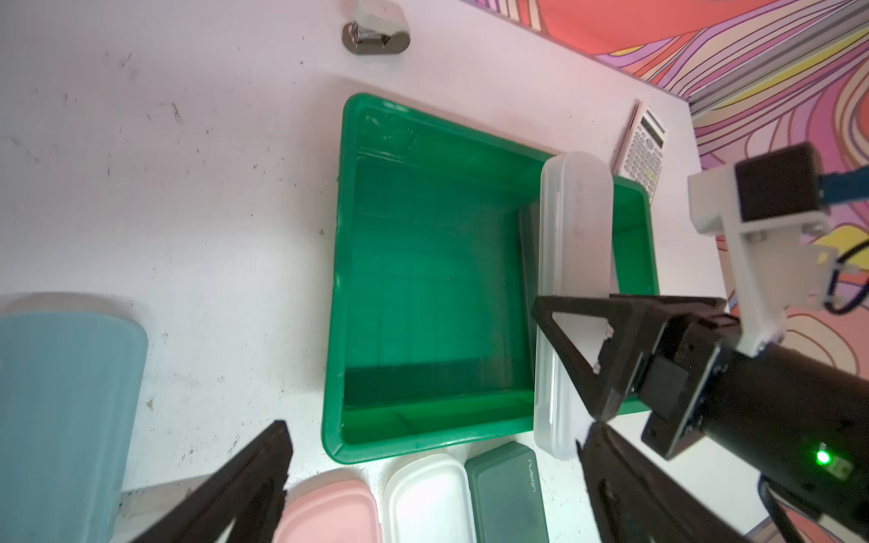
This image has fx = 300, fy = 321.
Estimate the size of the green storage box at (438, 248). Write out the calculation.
Actual span ≈ 24.5 cm
Edges: (425, 449), (447, 121)
Span in the image = √((447 - 425)² + (449 - 121)²) = 329 px
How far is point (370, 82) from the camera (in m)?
0.310
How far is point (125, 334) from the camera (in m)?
0.194
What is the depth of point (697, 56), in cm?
53.8
